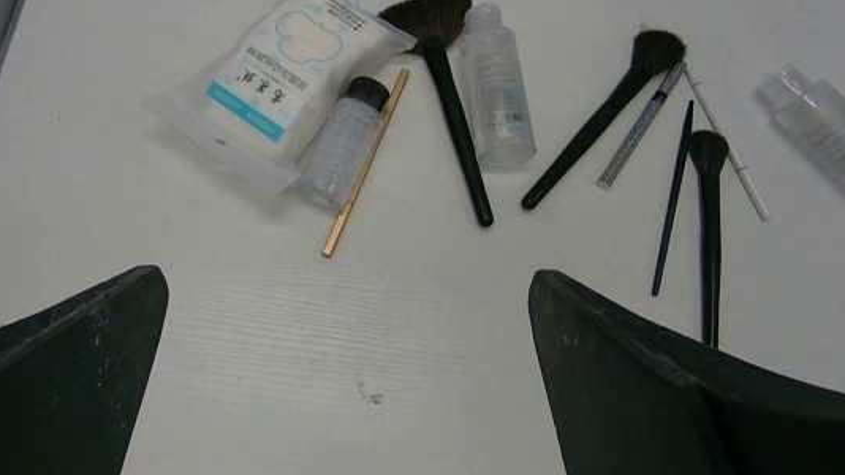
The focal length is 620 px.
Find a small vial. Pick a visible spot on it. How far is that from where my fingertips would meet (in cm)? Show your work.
Where the fingertips would meet: pixel (348, 280), depth: about 14.9 cm
Small vial: pixel (347, 136), depth: about 40.3 cm
Forward = object depth - fingertip depth = 40.3 - 14.9 = 25.4 cm
Right of the fingertips: about -1.0 cm
Down from the fingertips: about -6.4 cm
Straight-line distance = sqrt(forward^2 + right^2 + down^2) = sqrt(25.4^2 + (-1.0)^2 + (-6.4)^2) = 26.2 cm
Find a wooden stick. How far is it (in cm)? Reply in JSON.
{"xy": [402, 76], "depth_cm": 45.2}
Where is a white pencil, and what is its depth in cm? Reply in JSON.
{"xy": [698, 92], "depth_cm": 46.9}
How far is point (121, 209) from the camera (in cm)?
40.6
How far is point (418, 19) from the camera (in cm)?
46.1
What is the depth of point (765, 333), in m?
0.411
